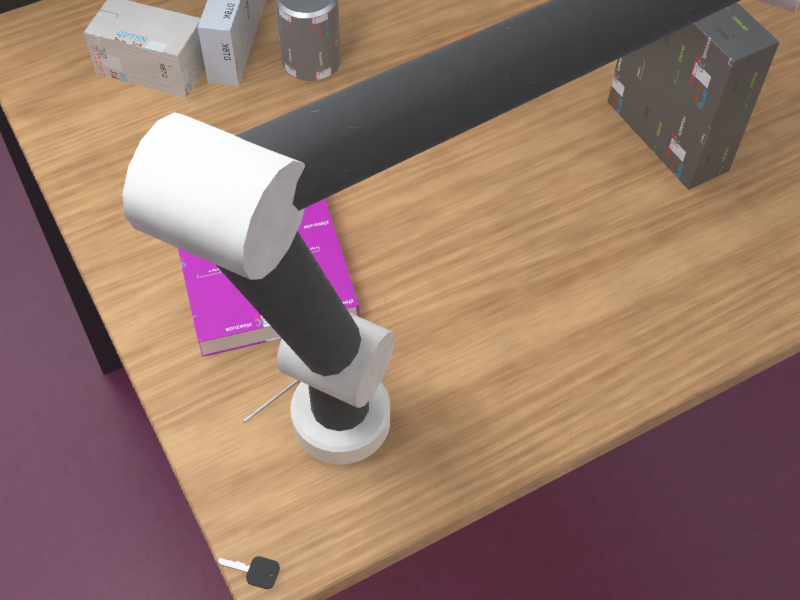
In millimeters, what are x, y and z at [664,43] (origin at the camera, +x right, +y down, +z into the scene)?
(289, -280, 1201)

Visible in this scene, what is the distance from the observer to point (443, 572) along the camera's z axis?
6.356ft

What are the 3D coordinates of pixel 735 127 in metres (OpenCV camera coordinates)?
(0.372, -0.191, 1.219)

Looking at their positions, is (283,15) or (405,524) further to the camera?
(283,15)

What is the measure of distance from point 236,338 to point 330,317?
0.319m

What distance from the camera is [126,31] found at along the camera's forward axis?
1.317 meters

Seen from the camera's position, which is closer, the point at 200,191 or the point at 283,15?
the point at 200,191

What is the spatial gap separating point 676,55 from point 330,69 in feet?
1.385

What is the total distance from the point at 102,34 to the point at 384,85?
2.444 feet

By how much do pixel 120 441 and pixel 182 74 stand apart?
0.963 metres

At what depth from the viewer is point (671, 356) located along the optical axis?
1.151 m

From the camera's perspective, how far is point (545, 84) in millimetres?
737

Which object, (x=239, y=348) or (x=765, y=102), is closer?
(x=239, y=348)

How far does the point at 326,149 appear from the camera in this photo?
650mm

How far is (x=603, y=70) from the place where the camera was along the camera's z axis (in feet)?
4.549

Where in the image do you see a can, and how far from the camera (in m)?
[309,38], 1.307 m

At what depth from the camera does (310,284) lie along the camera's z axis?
2.527 ft

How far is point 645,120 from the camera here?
1.297 metres

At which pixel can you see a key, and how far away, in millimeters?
[257, 571], 1013 millimeters
